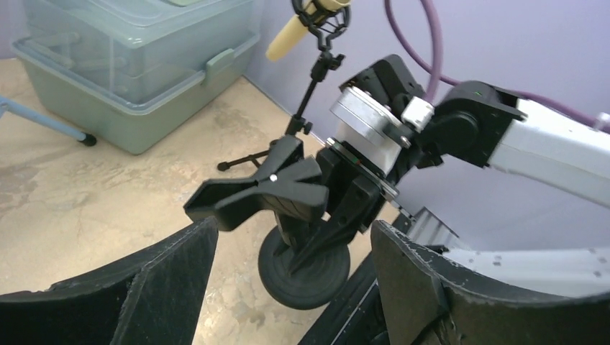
In this image, should the gripper shift left or right to narrow the gap between itself and the black round-base mic holder at x=329, y=21? Right
With a forward move of 7 in, do the fingertips end up beyond where they'd be level with the tan microphone at x=295, y=30? Answer yes or no. No
